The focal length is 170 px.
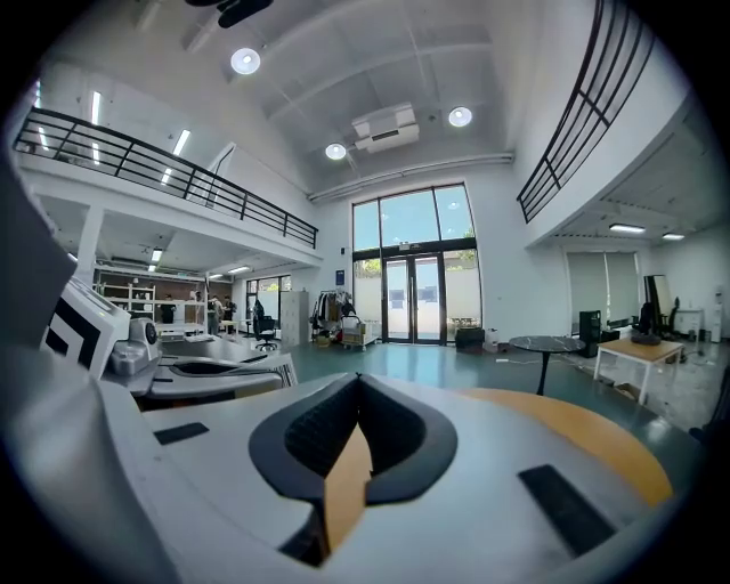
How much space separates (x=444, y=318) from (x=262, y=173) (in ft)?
18.371

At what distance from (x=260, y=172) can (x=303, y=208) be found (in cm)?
159.0

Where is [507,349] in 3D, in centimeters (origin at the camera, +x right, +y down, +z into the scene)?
(299.8, 120.4, 280.6)

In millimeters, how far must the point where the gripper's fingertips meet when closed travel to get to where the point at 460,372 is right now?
2900

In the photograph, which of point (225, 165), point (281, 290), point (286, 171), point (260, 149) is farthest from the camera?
point (281, 290)

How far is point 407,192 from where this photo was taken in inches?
165.33

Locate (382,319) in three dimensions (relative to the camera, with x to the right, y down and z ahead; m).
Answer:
(0.563, 0.748, 4.375)

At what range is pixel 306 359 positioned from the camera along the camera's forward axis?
3160 mm

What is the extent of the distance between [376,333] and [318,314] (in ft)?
5.288

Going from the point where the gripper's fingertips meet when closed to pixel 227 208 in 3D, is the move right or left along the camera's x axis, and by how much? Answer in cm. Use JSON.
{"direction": "left", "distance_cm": 254.6}

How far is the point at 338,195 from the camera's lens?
4575 millimetres

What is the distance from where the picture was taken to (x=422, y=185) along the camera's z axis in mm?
3916

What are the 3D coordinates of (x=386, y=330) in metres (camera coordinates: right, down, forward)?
(0.649, 1.010, 4.332)

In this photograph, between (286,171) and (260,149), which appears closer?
(260,149)

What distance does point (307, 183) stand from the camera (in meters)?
4.628

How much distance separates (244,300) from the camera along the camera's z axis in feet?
19.689

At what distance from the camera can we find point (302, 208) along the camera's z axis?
15.234ft

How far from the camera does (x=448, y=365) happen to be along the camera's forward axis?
8.424 feet

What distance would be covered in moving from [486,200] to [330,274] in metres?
4.428

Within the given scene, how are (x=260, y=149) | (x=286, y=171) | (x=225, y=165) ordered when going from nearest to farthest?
(x=225, y=165) < (x=260, y=149) < (x=286, y=171)

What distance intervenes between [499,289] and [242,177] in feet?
19.967

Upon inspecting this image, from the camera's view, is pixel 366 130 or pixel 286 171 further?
pixel 286 171

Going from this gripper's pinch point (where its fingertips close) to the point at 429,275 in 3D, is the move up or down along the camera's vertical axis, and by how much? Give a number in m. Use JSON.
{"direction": "up", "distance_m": 0.427}

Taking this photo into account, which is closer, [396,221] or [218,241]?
[218,241]

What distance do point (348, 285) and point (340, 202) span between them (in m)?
2.576

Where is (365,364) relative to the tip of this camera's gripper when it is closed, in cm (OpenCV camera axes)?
(9.1, 124.6, 279.3)

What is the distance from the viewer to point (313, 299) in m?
5.015
